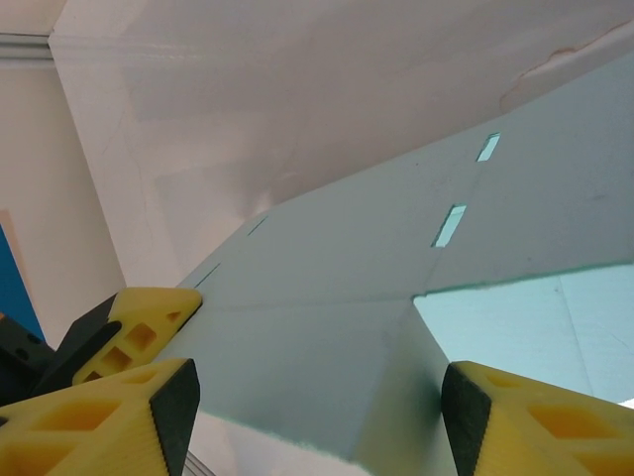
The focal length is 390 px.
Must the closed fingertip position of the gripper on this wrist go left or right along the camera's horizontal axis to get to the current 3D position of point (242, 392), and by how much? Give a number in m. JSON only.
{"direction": "left", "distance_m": 0.021}

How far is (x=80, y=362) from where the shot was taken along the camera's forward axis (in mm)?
150

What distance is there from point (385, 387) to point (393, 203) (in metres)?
0.089

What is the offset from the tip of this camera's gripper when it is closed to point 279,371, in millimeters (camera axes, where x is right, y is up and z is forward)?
(-11, -2, 9)

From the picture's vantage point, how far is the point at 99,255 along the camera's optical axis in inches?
27.02

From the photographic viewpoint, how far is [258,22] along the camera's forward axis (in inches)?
9.98

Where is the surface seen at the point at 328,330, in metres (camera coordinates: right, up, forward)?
(0.004, -0.025, 0.107)

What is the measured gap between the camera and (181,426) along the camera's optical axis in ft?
0.280

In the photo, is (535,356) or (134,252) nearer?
(535,356)

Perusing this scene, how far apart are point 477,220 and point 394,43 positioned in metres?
0.122

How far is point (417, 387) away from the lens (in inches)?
3.52

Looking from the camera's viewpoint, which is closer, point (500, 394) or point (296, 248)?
point (500, 394)

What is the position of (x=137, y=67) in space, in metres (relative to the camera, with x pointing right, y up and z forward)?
(-0.182, 0.174, 0.395)

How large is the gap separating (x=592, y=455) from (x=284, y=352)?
0.073 metres

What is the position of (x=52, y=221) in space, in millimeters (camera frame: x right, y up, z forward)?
(-435, 27, 638)

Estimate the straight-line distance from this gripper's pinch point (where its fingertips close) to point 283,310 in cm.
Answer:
4.1

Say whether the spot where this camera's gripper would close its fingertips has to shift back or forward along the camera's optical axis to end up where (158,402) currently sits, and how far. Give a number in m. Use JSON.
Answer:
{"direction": "back", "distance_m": 0.021}

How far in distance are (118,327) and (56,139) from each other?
631 mm

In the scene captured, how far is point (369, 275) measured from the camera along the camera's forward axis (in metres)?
0.120

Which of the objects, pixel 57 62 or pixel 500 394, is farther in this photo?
pixel 57 62

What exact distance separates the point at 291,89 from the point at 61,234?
57.8 centimetres

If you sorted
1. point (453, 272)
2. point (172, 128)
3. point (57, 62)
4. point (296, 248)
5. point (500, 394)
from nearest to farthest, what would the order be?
point (500, 394) < point (453, 272) < point (296, 248) < point (172, 128) < point (57, 62)

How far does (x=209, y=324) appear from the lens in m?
0.159

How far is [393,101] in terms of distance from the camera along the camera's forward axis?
0.202m

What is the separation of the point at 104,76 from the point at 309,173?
35.6 centimetres

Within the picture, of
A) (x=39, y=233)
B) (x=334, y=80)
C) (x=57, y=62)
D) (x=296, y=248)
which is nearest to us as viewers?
(x=296, y=248)

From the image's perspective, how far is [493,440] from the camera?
0.069 m
